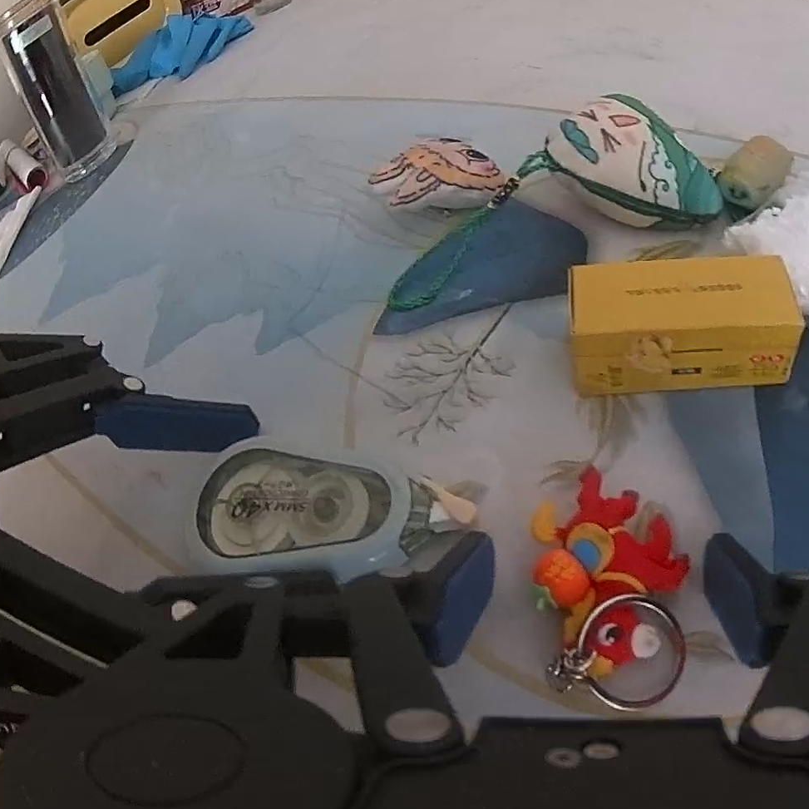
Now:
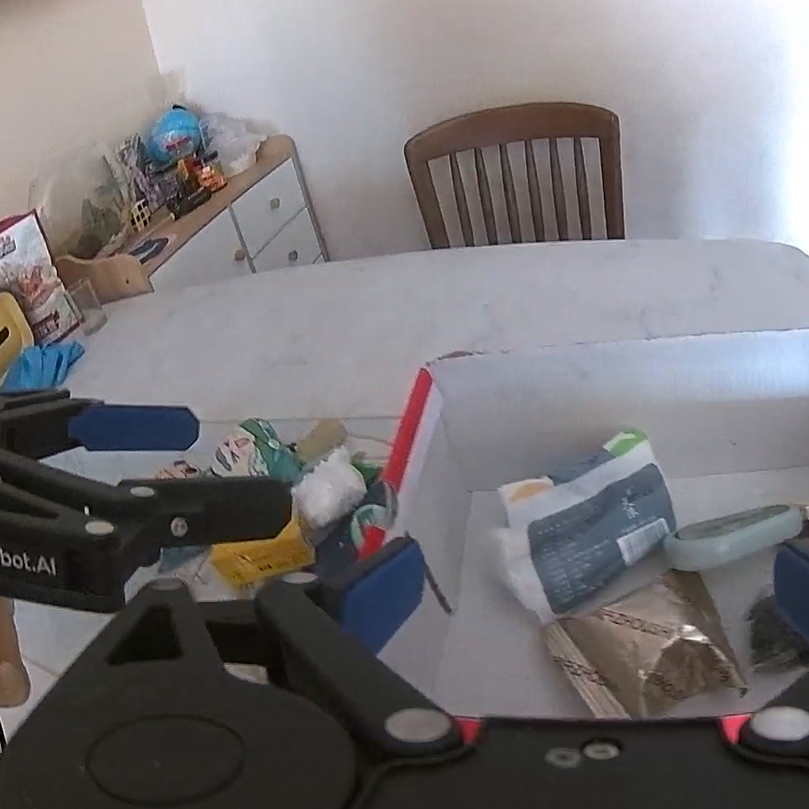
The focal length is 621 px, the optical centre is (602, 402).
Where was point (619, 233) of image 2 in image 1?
out of view
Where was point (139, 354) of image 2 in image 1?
[343, 28]
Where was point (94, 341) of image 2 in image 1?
[269, 20]
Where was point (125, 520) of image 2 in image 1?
on the gripper
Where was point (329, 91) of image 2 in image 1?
out of view
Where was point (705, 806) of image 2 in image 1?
on the gripper
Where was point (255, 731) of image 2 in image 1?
on the gripper
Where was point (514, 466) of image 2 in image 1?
out of view
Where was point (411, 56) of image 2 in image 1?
out of view
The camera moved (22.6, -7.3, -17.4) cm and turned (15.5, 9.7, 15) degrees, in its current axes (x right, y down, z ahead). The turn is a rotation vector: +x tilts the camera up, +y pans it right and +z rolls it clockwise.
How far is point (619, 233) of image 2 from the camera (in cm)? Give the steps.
Same point in image 1: out of view, so can't triangulate
Depth by eye ≈ 130.3 cm
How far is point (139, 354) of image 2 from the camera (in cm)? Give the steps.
Same point in image 1: (343, 28)
Lens distortion: too large to triangulate
Depth by eye ≈ 65.2 cm
